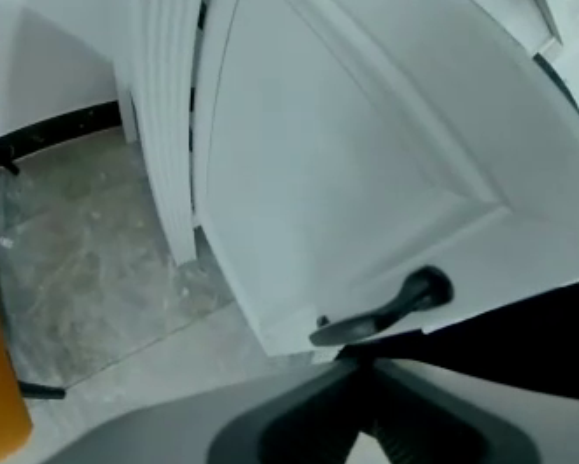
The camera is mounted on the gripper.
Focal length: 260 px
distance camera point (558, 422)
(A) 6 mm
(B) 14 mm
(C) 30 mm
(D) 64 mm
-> (C) 30 mm
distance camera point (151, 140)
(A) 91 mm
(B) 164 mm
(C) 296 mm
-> (C) 296 mm
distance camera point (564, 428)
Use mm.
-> 28 mm
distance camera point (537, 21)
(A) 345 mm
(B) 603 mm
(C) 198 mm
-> (A) 345 mm
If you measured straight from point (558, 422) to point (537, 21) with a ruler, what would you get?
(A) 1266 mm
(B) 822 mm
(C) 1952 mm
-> (B) 822 mm
